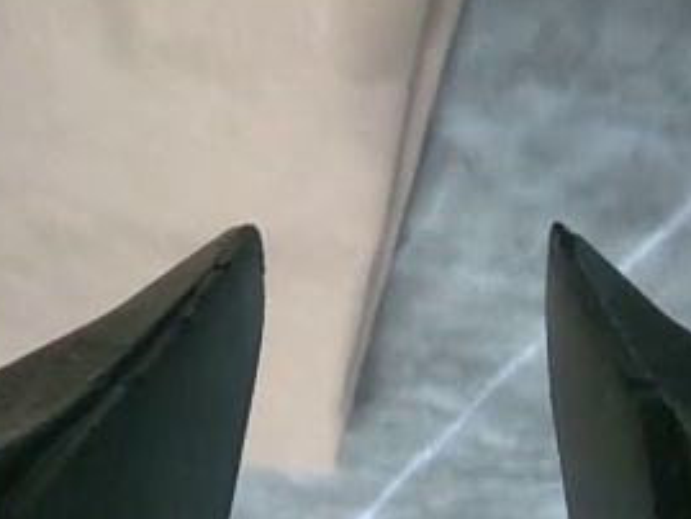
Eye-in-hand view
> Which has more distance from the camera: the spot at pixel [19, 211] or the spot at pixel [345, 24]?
spot at pixel [19, 211]
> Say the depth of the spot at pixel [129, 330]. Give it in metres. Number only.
0.11
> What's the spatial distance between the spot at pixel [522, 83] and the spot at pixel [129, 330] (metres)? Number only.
0.10
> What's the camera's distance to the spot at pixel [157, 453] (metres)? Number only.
0.10
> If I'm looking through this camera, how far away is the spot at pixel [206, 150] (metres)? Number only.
0.21
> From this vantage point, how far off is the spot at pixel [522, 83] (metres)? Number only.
0.18
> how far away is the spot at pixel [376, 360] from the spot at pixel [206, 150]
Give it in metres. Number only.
0.07
